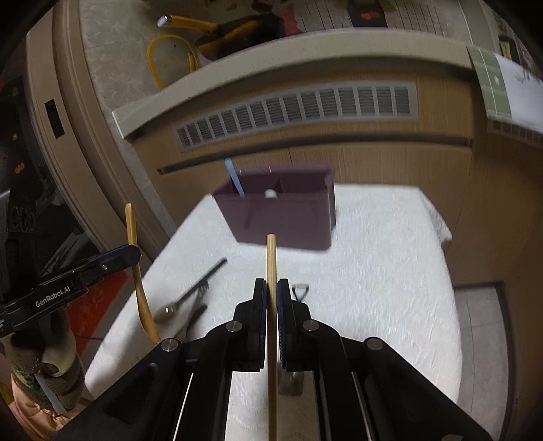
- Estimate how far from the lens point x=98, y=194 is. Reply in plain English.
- Estimated at 51.0cm.
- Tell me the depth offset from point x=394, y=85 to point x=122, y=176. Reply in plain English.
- 25.0cm behind.
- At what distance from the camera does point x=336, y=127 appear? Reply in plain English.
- Maybe 37.0cm.
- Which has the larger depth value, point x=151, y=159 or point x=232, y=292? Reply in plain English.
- Point x=151, y=159, by depth.
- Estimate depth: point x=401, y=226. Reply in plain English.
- It's about 30.7cm away.
